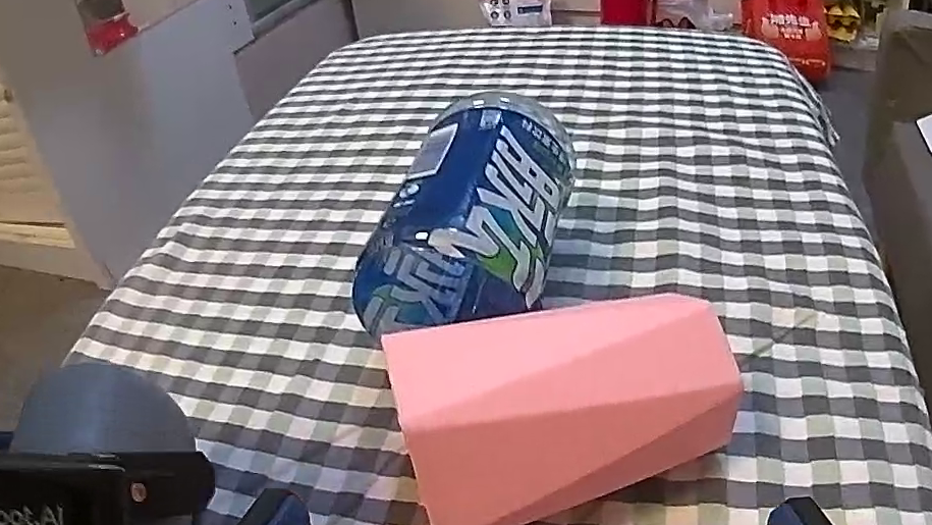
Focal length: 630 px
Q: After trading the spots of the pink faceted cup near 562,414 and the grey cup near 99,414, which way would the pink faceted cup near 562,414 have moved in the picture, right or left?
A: Left
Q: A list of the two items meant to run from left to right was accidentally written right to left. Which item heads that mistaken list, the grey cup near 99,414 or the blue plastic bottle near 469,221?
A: The blue plastic bottle
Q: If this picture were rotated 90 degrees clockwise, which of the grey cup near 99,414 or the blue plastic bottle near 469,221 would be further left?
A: The grey cup
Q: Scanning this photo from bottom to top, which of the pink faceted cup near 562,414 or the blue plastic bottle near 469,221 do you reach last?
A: The blue plastic bottle
